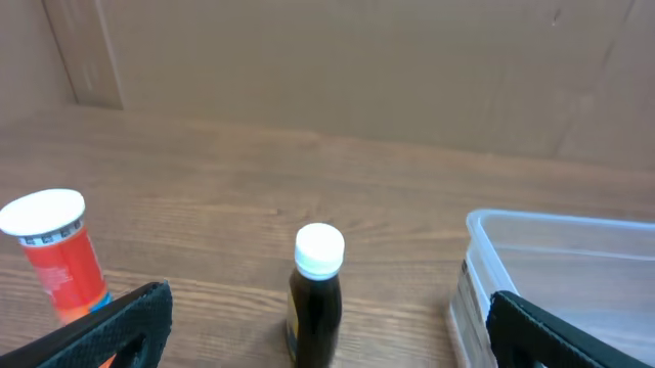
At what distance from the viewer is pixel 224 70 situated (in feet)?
1.852

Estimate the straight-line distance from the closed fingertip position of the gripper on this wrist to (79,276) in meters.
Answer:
0.162

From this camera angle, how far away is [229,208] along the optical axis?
1.316ft

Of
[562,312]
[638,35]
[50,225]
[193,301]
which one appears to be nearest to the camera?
[50,225]

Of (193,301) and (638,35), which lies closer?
(193,301)

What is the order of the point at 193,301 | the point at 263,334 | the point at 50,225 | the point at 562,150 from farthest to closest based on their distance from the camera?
the point at 562,150 → the point at 193,301 → the point at 263,334 → the point at 50,225

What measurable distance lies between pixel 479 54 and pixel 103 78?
0.646 metres

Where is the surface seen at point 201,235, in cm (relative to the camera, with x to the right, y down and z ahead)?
(-13.7, 5.4, 35.6)

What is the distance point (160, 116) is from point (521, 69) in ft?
2.077

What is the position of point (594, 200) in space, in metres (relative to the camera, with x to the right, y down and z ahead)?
(0.400, 0.024, 0.496)

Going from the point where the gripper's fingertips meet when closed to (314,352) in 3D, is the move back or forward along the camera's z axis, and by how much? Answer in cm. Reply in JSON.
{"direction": "forward", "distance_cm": 12.5}

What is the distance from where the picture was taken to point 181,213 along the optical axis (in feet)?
1.263

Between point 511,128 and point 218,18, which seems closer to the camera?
point 218,18

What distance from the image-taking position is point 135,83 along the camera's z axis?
1.939ft

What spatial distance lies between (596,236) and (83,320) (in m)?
0.369

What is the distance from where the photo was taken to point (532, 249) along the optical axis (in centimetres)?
31.2

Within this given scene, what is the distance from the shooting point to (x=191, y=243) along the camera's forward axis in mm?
344

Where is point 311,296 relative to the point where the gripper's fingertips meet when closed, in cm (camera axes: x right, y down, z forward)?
(-0.9, 3.3, 10.2)

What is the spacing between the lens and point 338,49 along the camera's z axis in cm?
53.3

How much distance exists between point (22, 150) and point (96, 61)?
0.199 meters

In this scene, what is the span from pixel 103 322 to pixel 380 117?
21.94 inches

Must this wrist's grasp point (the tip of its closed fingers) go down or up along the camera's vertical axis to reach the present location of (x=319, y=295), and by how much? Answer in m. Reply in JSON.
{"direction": "down", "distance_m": 0.032}

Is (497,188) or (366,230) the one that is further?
(497,188)

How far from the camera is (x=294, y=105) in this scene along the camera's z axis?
1.932 ft

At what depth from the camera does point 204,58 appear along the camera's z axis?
0.558 meters

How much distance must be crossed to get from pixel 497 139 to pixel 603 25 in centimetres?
21.5

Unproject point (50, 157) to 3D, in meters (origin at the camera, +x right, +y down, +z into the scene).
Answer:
(-0.392, -0.038, 0.463)
